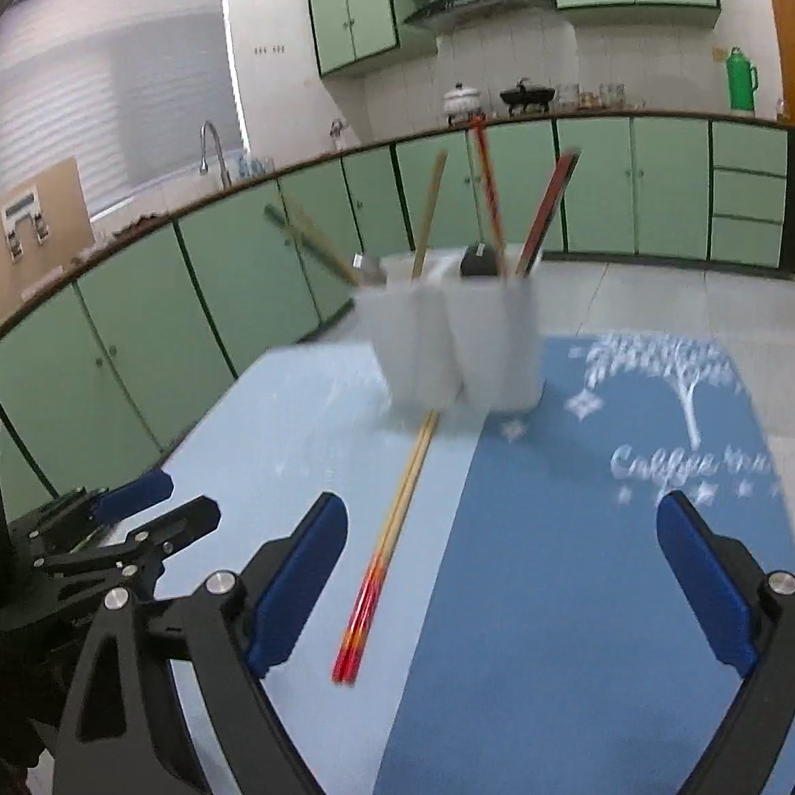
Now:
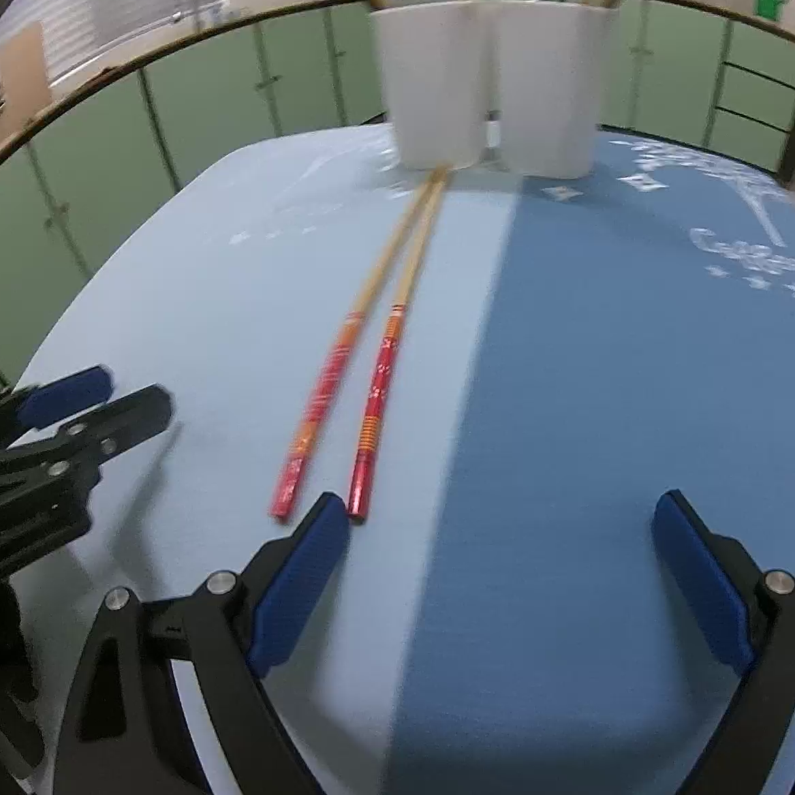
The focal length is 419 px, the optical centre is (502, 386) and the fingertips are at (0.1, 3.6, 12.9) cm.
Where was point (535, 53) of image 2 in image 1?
[476, 324]
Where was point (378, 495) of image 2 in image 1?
[363, 670]
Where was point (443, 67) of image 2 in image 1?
[411, 338]
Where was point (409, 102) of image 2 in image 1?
[392, 362]
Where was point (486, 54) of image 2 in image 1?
[442, 325]
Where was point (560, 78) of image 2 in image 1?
[499, 340]
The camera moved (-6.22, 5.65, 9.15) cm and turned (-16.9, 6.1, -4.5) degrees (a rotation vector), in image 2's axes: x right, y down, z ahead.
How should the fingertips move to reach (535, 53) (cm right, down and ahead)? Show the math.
Same point in image 1: (476, 324)
Lens distortion: too large to triangulate
Estimated depth ≈ 18.2 cm
Right of the camera ≈ 1.9 cm
Down from the camera ≈ -19.0 cm
Offset = (right, down, depth) - fingertips = (1.9, -19.0, 18.2) - (0.1, 3.6, 12.9) = (1.8, -22.6, 5.3) cm
Would closing now pinch that exact spot? no
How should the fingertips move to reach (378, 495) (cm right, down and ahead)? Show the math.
Same point in image 1: (363, 670)
Lens distortion: too large to triangulate
Estimated depth ≈ 12.0 cm
Right of the camera ≈ -3.8 cm
Down from the camera ≈ 3.3 cm
Offset = (right, down, depth) - fingertips = (-3.8, 3.3, 12.0) - (0.1, 3.6, 12.9) = (-3.9, -0.3, -0.9) cm
Would closing now pinch that exact spot? maybe
